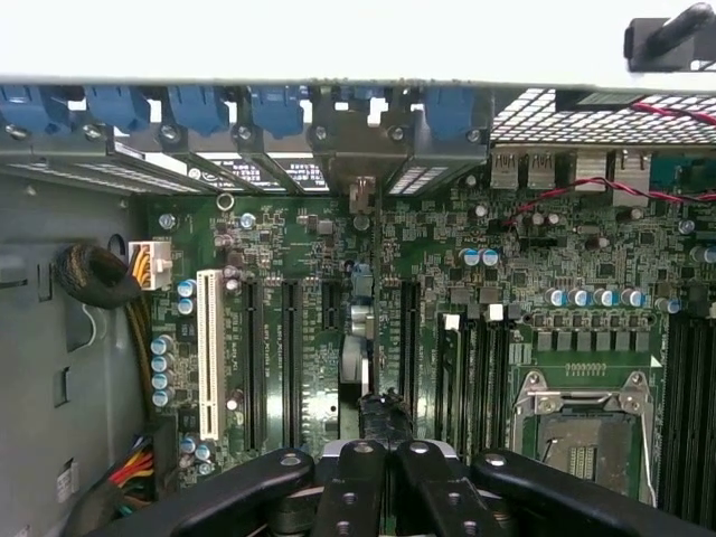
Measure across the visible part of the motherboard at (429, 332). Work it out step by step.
Real size ≈ 27.3 cm
Opposite edges: (153, 322), (667, 342)
Apparent size = √((667 − 153)² + (342 − 322)²) = 514 px
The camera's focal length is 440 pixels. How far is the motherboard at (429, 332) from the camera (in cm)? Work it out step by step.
Distance from the camera = focal length × real size ÷ apparent size = 440 × 27.3 ÷ 514 = 23.4 cm
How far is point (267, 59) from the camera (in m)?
0.076
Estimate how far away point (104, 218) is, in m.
0.200
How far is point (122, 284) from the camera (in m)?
0.183
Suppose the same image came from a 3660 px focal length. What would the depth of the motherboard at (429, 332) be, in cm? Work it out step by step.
Distance from the camera = focal length × real size ÷ apparent size = 3660 × 27.3 ÷ 514 = 194.4 cm
